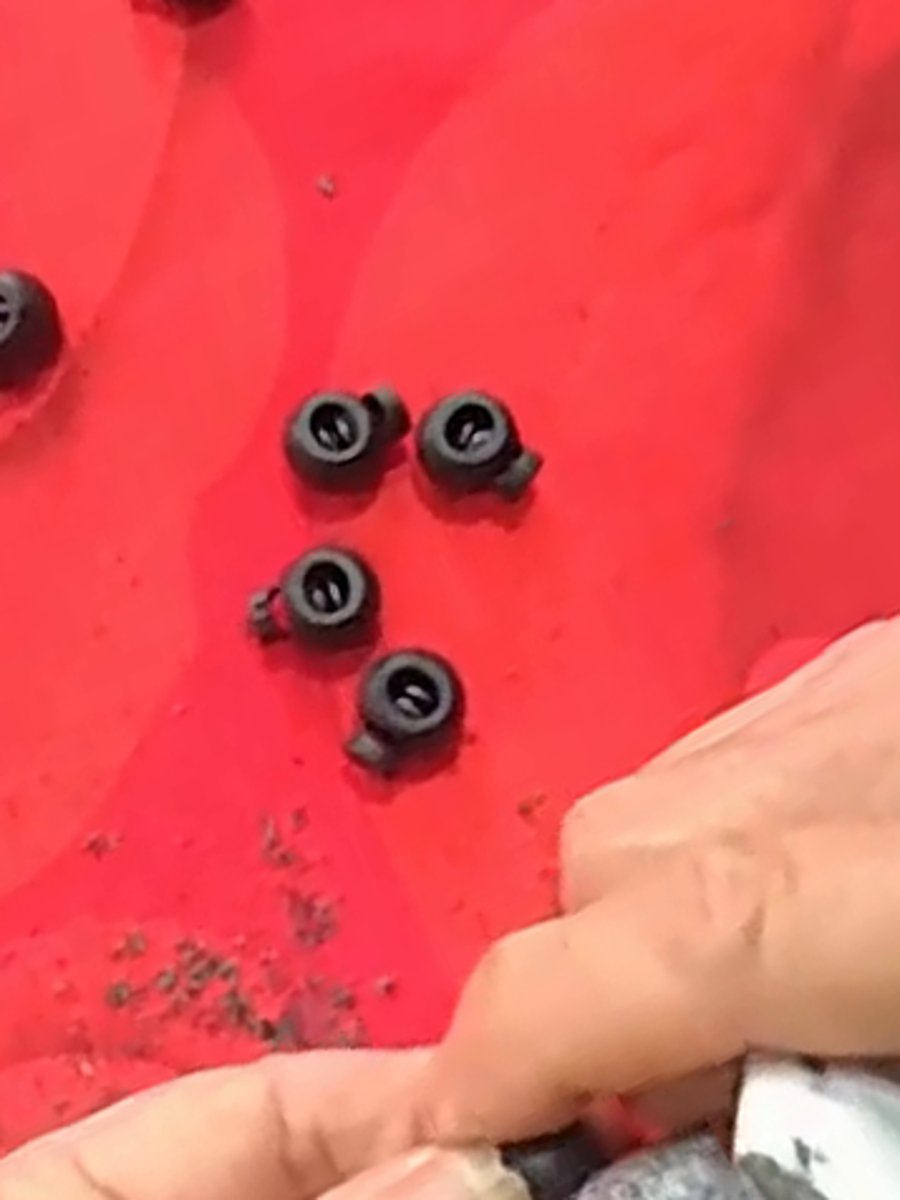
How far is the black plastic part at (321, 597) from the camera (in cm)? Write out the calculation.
Edge pixels: (247, 601), (380, 601)
Actual size ~ 2.0 cm
Size in the image = 380 - 247 = 133 px
Focal length ~ 1630 px
Distance = focal length * actual size / size in the image = 1630 * 2.0 / 133 = 24.5 cm
